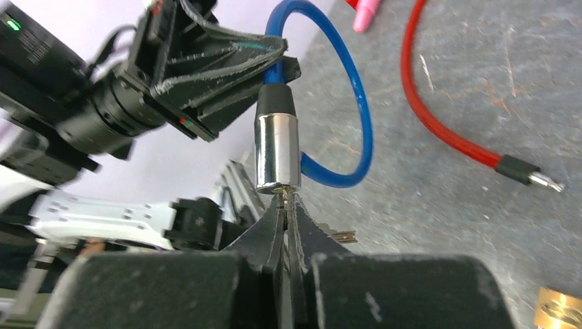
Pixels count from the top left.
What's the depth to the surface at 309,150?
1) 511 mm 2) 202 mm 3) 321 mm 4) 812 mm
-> 1)
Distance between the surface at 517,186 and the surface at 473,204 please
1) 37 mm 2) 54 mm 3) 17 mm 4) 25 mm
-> 1)
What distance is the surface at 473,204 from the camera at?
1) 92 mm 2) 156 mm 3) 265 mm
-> 3)
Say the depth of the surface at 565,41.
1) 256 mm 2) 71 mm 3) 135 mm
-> 1)
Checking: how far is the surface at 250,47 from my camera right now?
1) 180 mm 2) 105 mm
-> 1)
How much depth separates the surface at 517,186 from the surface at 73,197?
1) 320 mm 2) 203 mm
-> 2)
